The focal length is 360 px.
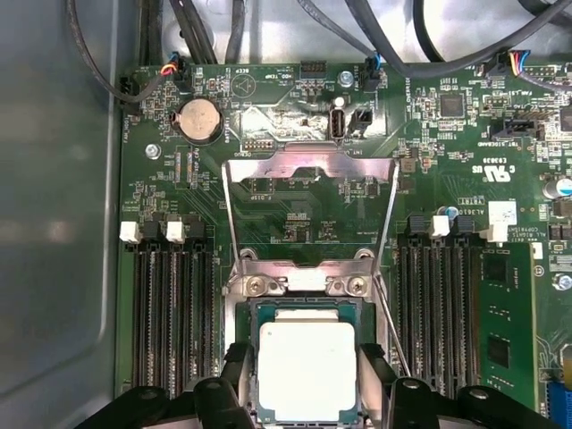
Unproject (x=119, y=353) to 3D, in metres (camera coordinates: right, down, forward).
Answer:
(-0.077, 0.063, 0.165)

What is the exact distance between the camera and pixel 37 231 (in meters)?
0.120

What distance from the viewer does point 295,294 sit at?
162mm

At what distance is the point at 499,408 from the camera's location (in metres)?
0.096

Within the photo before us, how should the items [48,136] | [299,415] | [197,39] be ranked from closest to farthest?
[48,136]
[299,415]
[197,39]

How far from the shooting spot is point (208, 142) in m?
0.171

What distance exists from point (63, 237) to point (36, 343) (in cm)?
3.8

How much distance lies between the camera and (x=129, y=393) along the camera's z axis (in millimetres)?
102

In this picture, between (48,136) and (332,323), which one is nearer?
(48,136)

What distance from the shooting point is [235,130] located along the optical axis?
0.174m

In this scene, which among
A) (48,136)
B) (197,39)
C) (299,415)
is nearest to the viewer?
(48,136)

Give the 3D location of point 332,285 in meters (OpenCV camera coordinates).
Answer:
(0.022, 0.031, 0.162)

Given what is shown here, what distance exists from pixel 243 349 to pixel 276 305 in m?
0.026

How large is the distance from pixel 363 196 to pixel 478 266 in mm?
60

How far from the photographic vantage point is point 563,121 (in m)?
0.170

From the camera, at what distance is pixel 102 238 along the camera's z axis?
0.531 feet

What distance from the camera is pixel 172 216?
171 millimetres

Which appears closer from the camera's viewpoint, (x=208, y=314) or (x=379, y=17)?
(x=208, y=314)

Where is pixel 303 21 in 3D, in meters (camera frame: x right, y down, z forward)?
(0.011, -0.107, 0.191)

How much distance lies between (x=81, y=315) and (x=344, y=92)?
0.155 meters

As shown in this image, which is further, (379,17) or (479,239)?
(379,17)

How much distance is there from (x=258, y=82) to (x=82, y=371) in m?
0.152

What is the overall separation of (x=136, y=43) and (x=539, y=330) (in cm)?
24.8
